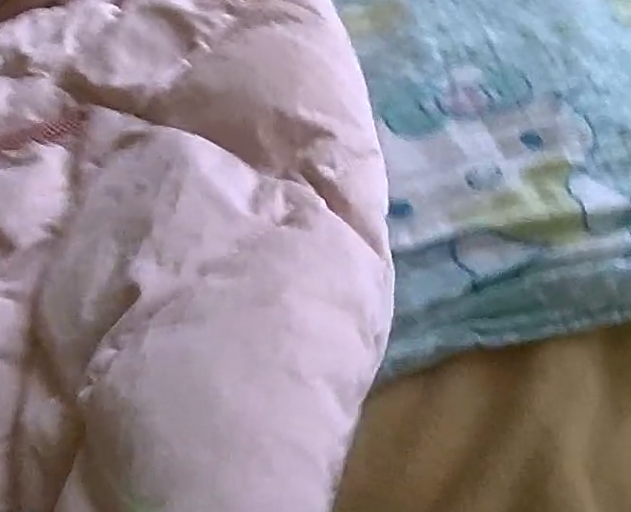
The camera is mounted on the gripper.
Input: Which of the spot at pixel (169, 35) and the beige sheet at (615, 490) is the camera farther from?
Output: the spot at pixel (169, 35)
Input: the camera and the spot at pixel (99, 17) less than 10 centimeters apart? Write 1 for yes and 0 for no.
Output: 0
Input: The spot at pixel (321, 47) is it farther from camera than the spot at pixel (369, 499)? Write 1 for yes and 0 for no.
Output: 1
